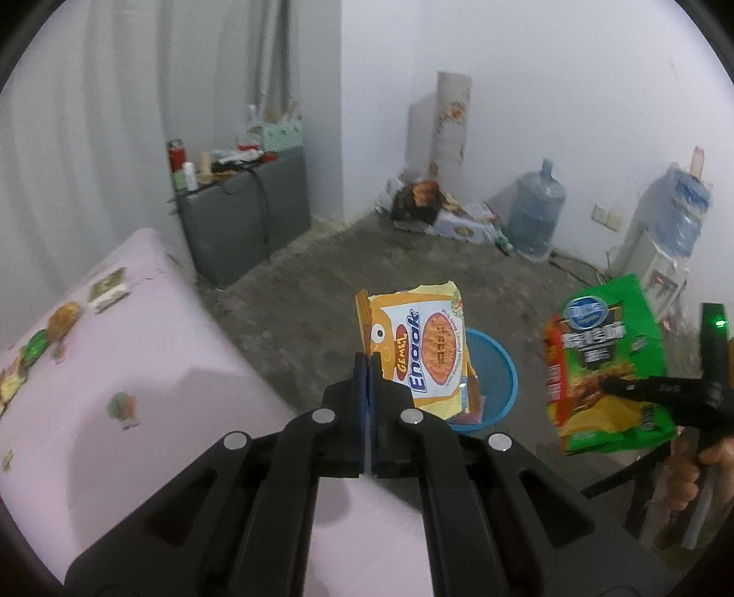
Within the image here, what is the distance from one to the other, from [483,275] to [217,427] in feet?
3.635

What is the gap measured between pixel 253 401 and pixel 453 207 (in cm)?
129.8

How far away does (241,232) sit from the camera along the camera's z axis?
3.209ft

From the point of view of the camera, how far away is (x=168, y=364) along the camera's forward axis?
221mm

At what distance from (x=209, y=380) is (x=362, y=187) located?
4.240 ft

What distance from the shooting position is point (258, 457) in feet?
0.209

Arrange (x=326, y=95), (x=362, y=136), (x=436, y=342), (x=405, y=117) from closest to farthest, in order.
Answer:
(x=436, y=342), (x=326, y=95), (x=362, y=136), (x=405, y=117)

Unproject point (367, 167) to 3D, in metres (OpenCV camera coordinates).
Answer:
(-0.009, -0.626, 1.302)

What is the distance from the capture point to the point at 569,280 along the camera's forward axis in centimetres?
109.7

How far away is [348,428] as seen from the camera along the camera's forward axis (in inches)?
3.01

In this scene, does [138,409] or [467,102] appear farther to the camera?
[467,102]

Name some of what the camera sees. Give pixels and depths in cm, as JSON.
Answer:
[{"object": "grey cabinet", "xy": [243, 216], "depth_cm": 95.2}, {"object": "pink table", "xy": [138, 391], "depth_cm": 19.2}, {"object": "yellow Enaak snack packet", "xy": [422, 349], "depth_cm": 14.0}, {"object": "blue bin", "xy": [498, 368], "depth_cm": 55.6}]

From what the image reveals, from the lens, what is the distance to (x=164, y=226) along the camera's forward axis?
81.4 cm

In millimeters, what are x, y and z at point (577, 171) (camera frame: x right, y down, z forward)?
(1025, -599, 1009)

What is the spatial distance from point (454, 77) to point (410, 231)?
799 millimetres

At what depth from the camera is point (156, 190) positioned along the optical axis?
2.387ft

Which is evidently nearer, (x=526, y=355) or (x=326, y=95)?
(x=526, y=355)

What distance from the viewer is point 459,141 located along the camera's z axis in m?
1.166
